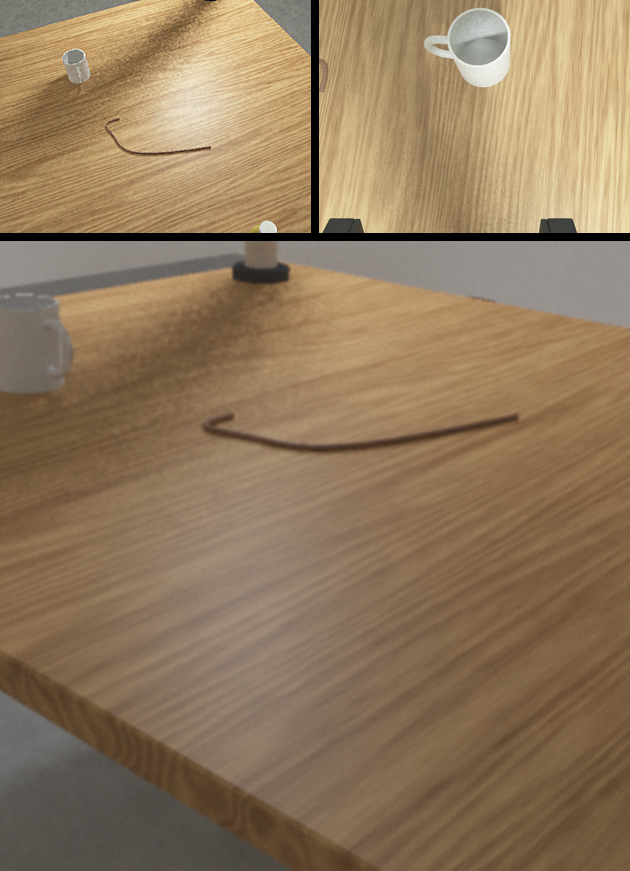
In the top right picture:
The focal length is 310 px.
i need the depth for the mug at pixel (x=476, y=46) 0.436 metres
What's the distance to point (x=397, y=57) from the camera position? 0.450 metres
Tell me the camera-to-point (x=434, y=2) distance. 0.459 metres
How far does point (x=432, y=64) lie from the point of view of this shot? 0.443 metres
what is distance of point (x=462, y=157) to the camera 0.417 metres
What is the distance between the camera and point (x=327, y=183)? 0.430 metres
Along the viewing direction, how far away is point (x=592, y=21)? 0.429 metres
